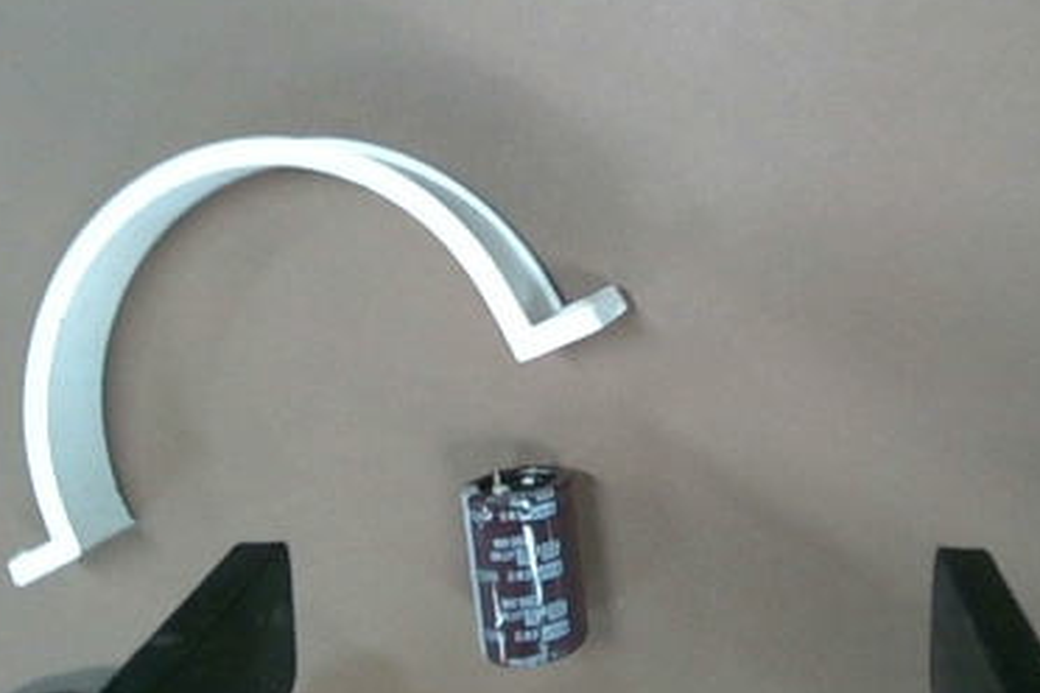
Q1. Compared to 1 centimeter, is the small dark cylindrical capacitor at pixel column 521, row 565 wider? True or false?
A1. True

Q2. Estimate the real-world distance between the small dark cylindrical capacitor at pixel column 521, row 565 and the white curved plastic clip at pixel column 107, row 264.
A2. About 15.0 centimeters apart.

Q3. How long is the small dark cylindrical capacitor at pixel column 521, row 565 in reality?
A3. Probably 5.2 centimeters.

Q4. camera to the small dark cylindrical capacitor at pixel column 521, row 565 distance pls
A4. Approximately 28.5 centimeters.

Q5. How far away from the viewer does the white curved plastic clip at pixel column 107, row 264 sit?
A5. Around 31.4 centimeters.

